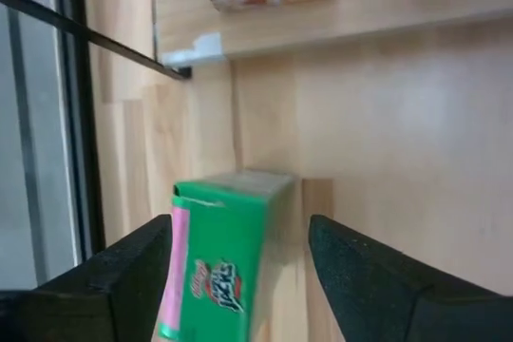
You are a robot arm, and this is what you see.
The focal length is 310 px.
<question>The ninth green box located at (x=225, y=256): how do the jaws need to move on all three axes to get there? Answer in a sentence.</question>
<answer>Travel 0.5 cm left, 1.7 cm down and 0.7 cm forward.</answer>
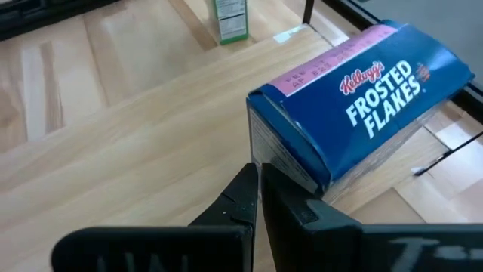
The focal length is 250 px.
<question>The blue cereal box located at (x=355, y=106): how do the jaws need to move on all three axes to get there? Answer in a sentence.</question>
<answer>Travel 2.8 cm right, 3.6 cm up and 1.5 cm back.</answer>
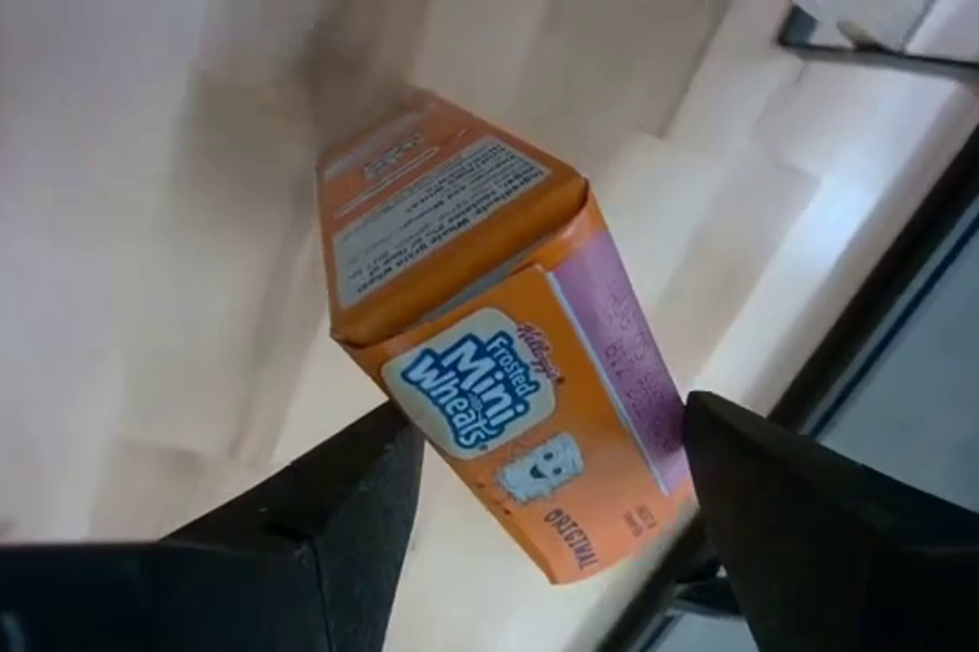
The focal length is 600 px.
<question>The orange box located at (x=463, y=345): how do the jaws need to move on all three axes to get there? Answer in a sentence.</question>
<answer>Travel 1.8 cm left, 2.3 cm up and 1.7 cm back.</answer>
